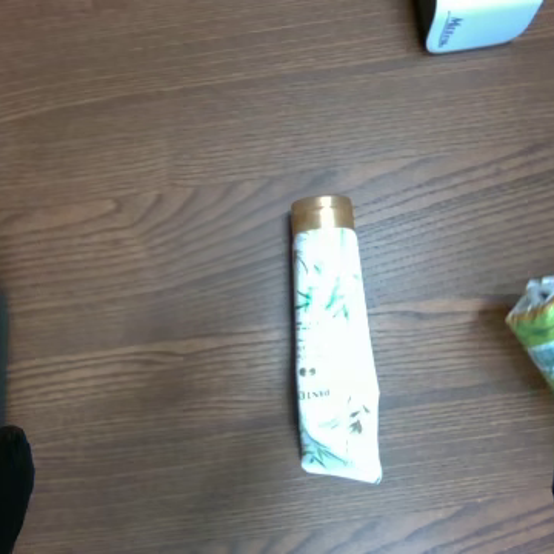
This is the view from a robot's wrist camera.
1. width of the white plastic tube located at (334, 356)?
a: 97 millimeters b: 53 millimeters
b
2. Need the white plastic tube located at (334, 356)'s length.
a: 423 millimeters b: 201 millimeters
b
